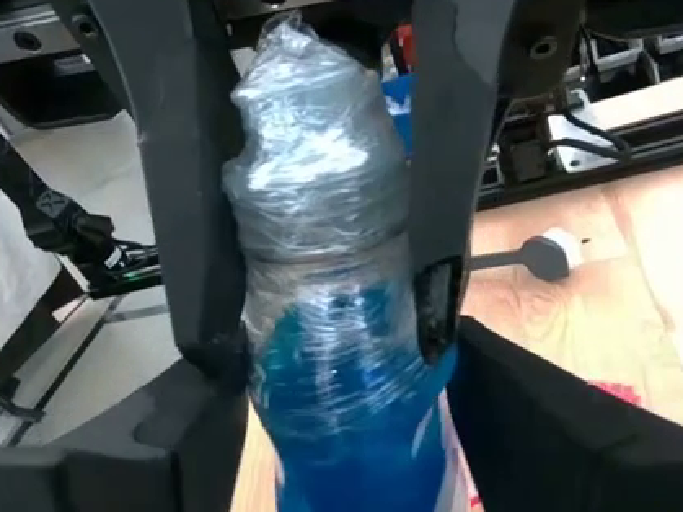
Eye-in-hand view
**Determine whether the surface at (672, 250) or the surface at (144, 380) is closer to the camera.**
the surface at (672, 250)

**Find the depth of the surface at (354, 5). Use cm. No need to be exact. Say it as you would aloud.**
eleven centimetres

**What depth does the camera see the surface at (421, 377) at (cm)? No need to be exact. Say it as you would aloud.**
eight centimetres

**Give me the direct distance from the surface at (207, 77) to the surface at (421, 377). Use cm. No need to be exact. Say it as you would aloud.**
six centimetres

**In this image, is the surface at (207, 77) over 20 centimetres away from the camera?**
no

